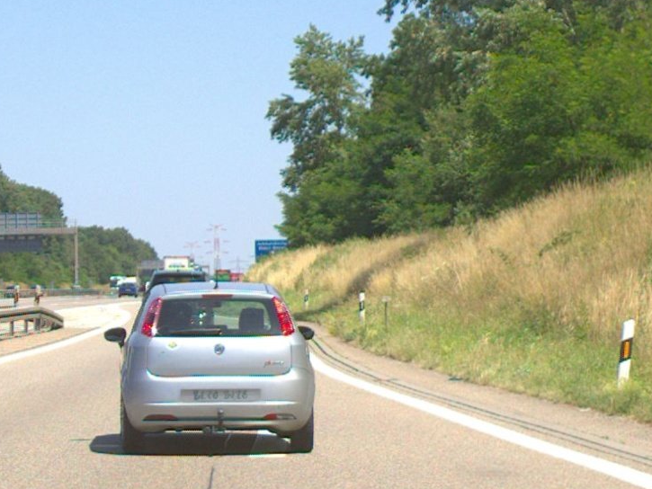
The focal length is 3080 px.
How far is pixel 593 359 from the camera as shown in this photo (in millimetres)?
42334

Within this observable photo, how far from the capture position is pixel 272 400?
25.0 m

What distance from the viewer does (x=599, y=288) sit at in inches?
1981

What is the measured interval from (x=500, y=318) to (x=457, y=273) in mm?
21002

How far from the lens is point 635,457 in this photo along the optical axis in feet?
87.0

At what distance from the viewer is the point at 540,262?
198ft

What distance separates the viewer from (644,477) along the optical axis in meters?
23.8

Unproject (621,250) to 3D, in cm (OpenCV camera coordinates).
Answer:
(523, 11, 5499)

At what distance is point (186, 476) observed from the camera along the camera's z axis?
2371cm

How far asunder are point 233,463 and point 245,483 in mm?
2415

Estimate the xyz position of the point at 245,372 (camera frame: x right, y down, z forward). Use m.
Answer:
(-0.65, 1.03, 24.92)

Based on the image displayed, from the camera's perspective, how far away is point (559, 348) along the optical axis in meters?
47.8

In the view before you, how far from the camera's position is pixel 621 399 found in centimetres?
3481

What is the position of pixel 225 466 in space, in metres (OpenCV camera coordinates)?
(-0.82, 1.79, 24.93)

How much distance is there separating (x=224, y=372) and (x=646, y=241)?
2881 centimetres
